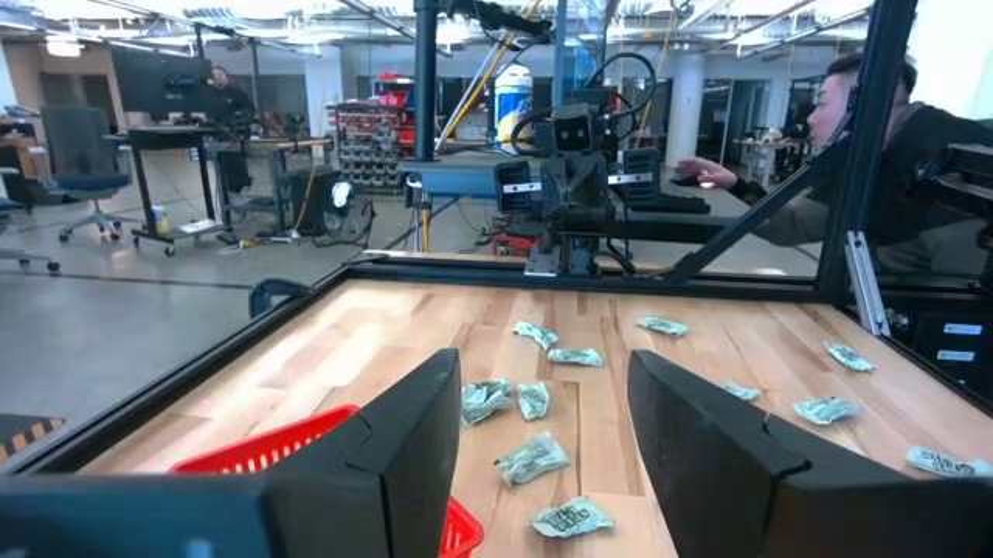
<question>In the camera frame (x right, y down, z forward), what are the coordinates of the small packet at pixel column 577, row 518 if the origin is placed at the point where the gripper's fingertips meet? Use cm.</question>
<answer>(4.0, 13.3, 21.4)</answer>
